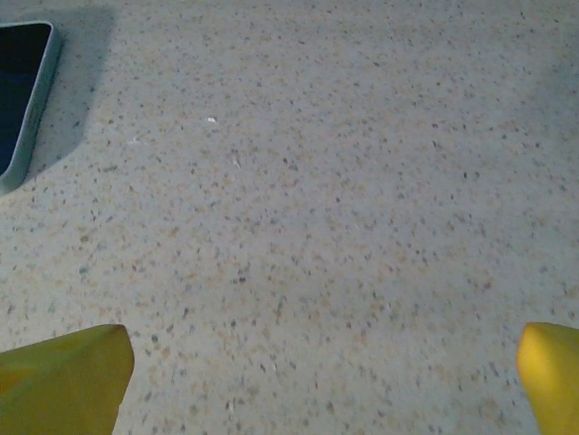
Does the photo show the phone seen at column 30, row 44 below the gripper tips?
No
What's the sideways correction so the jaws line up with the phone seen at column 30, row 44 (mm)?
Left 201 millimetres
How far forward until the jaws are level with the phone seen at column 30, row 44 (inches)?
8.5 inches
